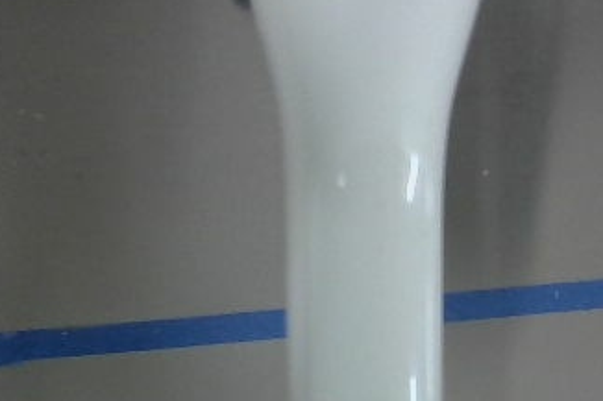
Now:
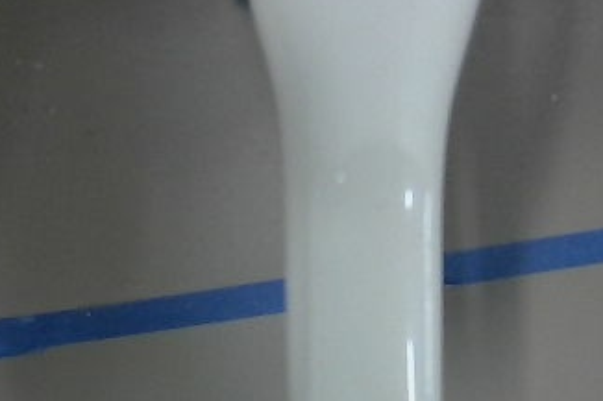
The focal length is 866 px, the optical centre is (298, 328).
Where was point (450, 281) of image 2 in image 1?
hidden
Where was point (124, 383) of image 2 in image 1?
[96, 397]
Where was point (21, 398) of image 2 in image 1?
out of view
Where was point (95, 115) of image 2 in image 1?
[86, 158]
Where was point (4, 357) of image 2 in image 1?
out of view
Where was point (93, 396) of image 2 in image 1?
out of view
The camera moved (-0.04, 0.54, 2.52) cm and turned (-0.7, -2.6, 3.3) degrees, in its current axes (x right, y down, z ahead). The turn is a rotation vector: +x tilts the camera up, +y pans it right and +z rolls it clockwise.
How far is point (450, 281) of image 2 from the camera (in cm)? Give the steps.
Match in image 1: hidden, so can't triangulate
Depth: about 22.4 cm
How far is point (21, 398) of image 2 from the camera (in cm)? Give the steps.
Match in image 1: out of view, so can't triangulate
Depth: about 23.2 cm
